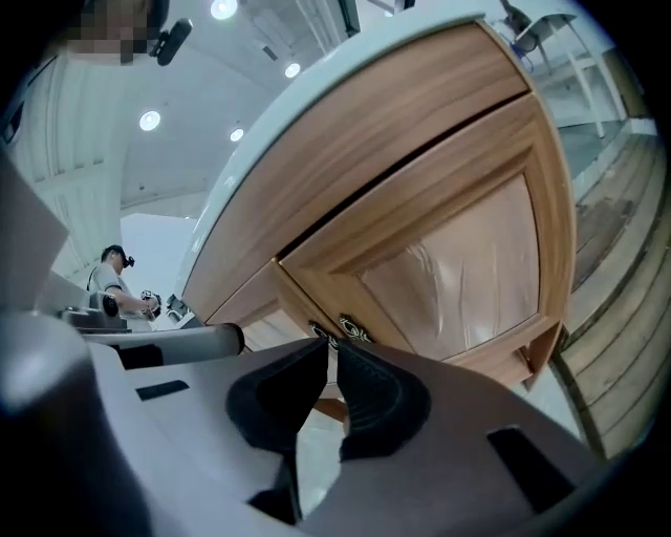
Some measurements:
Of the point at (x=302, y=213) and the point at (x=199, y=283), which lies nearer to the camera? -> the point at (x=302, y=213)
Which is closer to where the photo was taken from, the point at (x=393, y=128) or the point at (x=297, y=167)? -> the point at (x=393, y=128)
ok so the point at (x=247, y=222) and the point at (x=242, y=305), which one is further away from the camera in this shot -> the point at (x=242, y=305)
How far is the point at (x=237, y=166) from where the picture was taken? -> 11.3 cm
